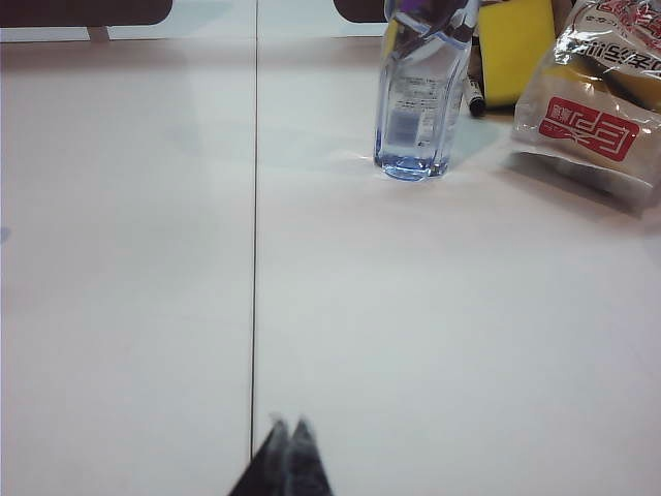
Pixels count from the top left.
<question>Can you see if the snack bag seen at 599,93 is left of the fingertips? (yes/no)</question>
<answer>no</answer>
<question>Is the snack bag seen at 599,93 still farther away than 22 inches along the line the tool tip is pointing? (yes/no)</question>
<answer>no</answer>
